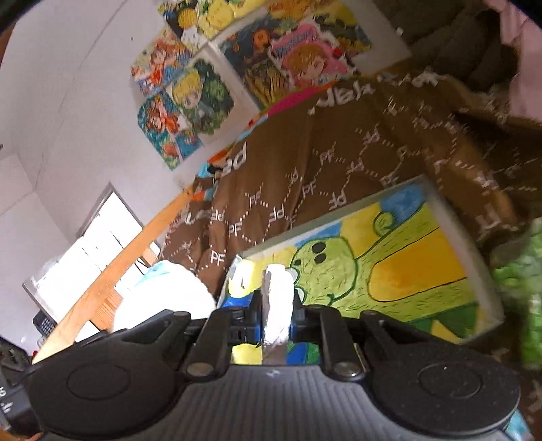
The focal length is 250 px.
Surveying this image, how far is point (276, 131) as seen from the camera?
574 millimetres

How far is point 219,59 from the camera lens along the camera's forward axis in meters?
0.851

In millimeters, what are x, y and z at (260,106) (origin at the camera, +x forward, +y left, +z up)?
(942, 58, 530)

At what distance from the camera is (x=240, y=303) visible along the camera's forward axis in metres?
0.408

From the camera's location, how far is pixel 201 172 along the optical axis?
95.5cm

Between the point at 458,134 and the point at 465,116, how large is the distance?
0.139m

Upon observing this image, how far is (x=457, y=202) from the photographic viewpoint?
23.0 centimetres

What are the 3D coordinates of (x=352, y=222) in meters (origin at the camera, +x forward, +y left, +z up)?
(0.383, -0.123, 0.021)

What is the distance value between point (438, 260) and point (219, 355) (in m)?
0.281

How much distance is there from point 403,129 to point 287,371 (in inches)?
16.25

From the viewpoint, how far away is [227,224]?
549 millimetres

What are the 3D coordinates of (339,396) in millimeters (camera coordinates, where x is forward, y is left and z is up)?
(46, -14, -36)

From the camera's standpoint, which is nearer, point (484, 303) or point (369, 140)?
point (484, 303)

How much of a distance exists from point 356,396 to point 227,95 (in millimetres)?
1115

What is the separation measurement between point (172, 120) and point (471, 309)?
1274 mm

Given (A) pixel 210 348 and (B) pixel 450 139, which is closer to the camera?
(A) pixel 210 348

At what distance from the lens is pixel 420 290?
24.1 centimetres

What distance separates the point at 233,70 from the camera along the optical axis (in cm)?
87.0

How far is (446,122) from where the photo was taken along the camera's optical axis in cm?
27.8

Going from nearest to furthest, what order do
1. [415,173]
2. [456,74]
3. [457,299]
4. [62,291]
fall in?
[457,299] → [415,173] → [456,74] → [62,291]

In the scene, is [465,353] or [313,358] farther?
[313,358]

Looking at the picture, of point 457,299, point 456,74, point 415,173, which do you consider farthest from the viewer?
point 456,74

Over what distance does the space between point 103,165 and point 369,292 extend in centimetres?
166.4
